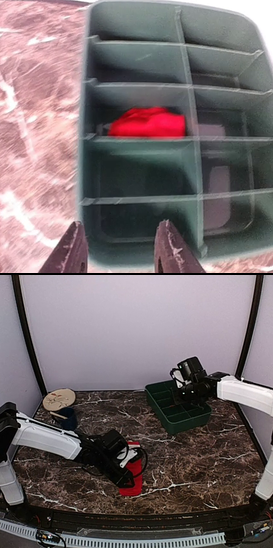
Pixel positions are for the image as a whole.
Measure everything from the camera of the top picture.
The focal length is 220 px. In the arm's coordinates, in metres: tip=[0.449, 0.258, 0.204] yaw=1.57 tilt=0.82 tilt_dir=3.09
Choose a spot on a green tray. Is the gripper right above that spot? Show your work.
Green tray: at (139, 253)
Where the gripper would land: (114, 210)
Offset right in the image ≈ 0.024 m
Offset up in the image ≈ -0.044 m
Image right, in the arm's axes = (cos(yaw), sin(yaw)) = (cos(1.57), sin(1.57)) = (0.001, 1.000)
Image up, in the arm's axes = (-sin(yaw), cos(yaw)) = (-1.000, 0.001)
Move = offset right · image right + offset up · image up = 0.024 · (0.001, 1.000) + (-0.044) · (-1.000, 0.001) = (0.044, 0.024) m
New position = tip + move = (0.449, 0.258) + (0.044, 0.024) = (0.493, 0.282) m
Distance to move = √(0.044² + 0.024²) = 0.050 m
Lined up (within 0.02 m)? 0.050 ≥ 0.02, so no
